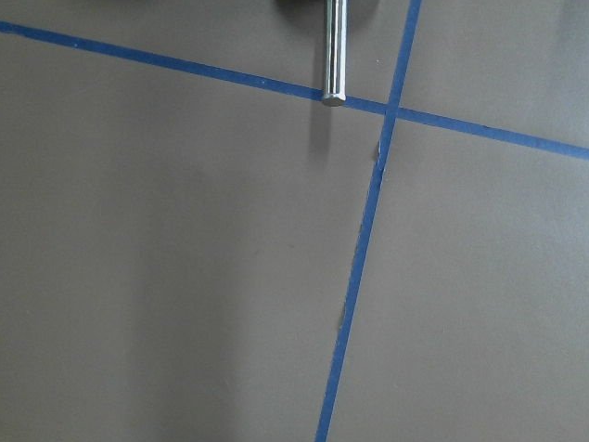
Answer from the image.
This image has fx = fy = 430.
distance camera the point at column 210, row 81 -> 38.3 cm.
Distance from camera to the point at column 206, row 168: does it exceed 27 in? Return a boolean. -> False
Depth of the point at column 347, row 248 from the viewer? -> 38.9 cm.
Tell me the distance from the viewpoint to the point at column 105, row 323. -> 38.3 cm.
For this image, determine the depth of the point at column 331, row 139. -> 38.7 cm.
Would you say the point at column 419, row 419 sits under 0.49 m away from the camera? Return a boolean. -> True
